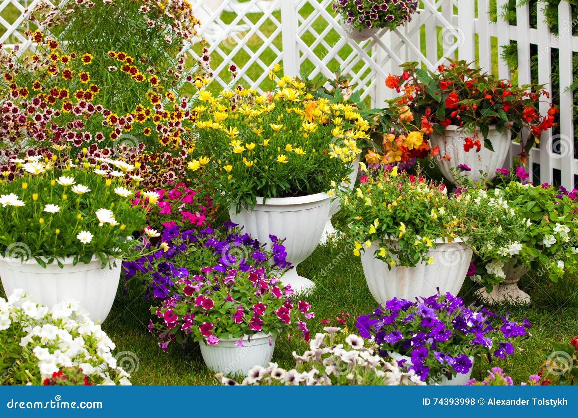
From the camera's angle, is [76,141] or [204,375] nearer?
[204,375]

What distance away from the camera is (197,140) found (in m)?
6.70

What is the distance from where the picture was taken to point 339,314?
5.71 metres

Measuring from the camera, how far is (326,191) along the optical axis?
591 cm

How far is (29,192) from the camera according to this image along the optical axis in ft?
15.1

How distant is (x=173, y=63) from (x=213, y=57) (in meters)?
8.76

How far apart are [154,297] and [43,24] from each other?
2.02 meters

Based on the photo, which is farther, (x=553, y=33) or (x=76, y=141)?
(x=553, y=33)

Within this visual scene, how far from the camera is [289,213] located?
5742 millimetres

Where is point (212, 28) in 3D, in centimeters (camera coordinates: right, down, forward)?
(-94, -223, 1616)

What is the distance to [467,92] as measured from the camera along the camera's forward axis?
777 cm

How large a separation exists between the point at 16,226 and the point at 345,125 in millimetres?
2137

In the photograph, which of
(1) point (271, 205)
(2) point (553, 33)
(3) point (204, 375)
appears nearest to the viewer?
(3) point (204, 375)

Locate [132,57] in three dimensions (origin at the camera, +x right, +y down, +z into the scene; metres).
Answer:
(-0.77, -0.75, 6.44)

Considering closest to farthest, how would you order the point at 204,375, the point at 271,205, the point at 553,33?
the point at 204,375 → the point at 271,205 → the point at 553,33

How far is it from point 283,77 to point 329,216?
0.96 m

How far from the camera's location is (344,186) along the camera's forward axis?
5840 mm

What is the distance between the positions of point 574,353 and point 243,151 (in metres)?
1.86

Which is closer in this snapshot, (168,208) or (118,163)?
(118,163)

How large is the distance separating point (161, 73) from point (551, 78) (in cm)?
228

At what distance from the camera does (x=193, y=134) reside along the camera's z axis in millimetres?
6957

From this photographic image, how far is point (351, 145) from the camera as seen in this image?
5793mm

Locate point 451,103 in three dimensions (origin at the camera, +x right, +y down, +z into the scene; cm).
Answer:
(93, -61, 753)
